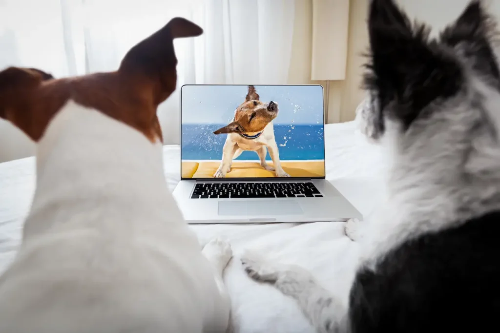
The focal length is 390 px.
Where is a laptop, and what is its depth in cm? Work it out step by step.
Location: (256, 156)
Edge pixels: (181, 126), (361, 215)
Size in the image = √((361 - 181)² + (215 - 126)²) = 201 px
Real size ≈ 45.1 cm
Distance from the camera = focal length · real size / size in the image = 390 · 45.1 / 201 = 87.5 cm
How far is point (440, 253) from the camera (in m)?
0.42
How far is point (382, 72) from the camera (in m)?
0.48
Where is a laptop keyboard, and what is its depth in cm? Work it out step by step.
Location: (254, 190)
Edge pixels: (193, 191), (318, 190)
Size in the image = √((318 - 193)² + (191 - 190)²) = 125 px
Real size ≈ 26.8 cm
Distance from the camera = focal length · real size / size in the image = 390 · 26.8 / 125 = 83.6 cm
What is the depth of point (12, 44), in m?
0.52
